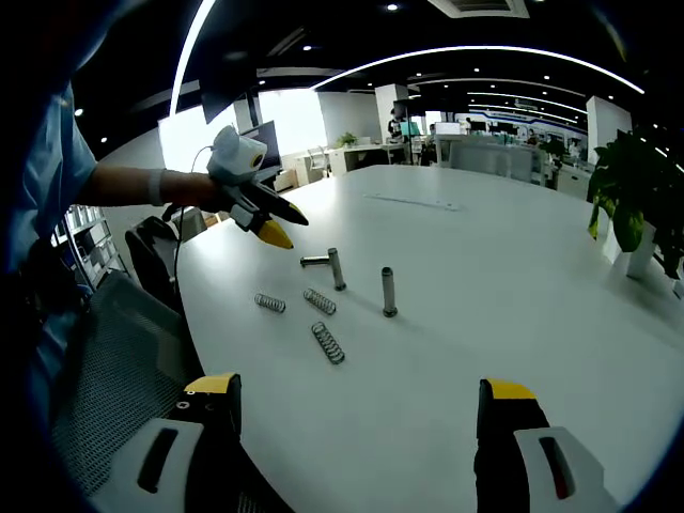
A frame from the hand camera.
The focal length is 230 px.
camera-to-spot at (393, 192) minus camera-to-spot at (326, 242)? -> Depth-wise, the spot at (393, 192) exceeds the spot at (326, 242) by 23 centimeters.
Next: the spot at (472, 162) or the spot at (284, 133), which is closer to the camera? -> Checking the spot at (472, 162) against the spot at (284, 133), the one with less depth is the spot at (472, 162).
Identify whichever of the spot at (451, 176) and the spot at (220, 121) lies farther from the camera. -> For the spot at (451, 176) versus the spot at (220, 121), the deeper object is the spot at (220, 121).
